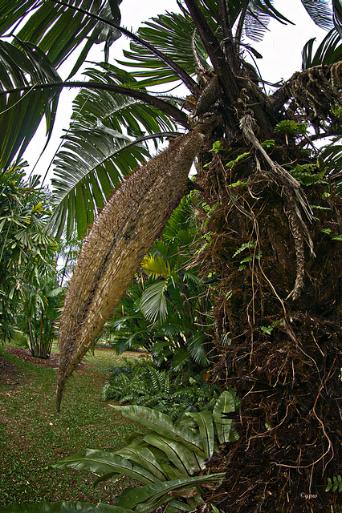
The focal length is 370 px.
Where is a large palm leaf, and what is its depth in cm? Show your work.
Pixel: (101, 148)
Endpoints: (59, 233), (133, 78)
Size in pixels = √((133 − 59)² + (233 − 78)²) = 172 px
Physical size ≈ 92.0 cm
Depth = focal length × physical size ÷ size in pixels = 370 × 92.0 ÷ 172 = 197.9 cm
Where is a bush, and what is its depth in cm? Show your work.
Pixel: (160, 389)
Endpoints: (107, 381), (217, 397)
Size in pixels = √((217 − 107)² + (397 − 381)²) = 111 px
Physical size ≈ 103.1 cm
Depth = focal length × physical size ÷ size in pixels = 370 × 103.1 ÷ 111 = 343.7 cm
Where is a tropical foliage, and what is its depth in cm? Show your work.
Pixel: (164, 457)
Endpoints: (54, 466), (233, 431)
Size in pixels = √((233 − 54)² + (466 − 431)²) = 182 px
Physical size ≈ 78.9 cm
Depth = focal length × physical size ÷ size in pixels = 370 × 78.9 ÷ 182 = 160.4 cm
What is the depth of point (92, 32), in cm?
146.5
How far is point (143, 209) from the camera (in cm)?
101.1
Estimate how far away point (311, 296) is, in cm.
114.1
